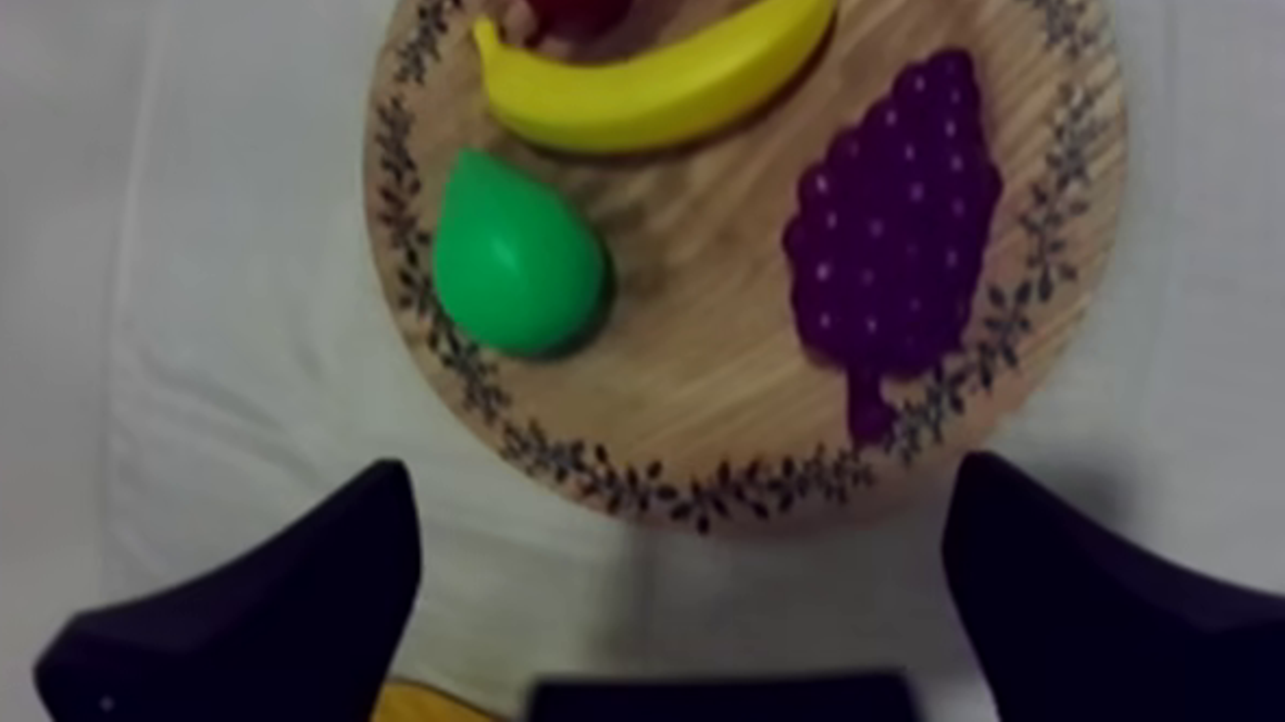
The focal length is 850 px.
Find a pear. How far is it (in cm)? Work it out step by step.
Pixel: (518, 249)
Edge pixels: (437, 230), (601, 295)
Apparent size = sqrt((601 - 437)^2 + (295 - 230)^2) = 176 px
Actual size: about 6.7 cm
Distance from the camera = focal length * actual size / apparent size = 850 * 6.7 / 176 = 32.4 cm
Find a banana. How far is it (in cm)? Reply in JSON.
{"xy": [640, 105], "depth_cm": 30.1}
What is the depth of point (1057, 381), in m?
0.289
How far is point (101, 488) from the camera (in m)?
0.478
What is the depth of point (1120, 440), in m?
0.280
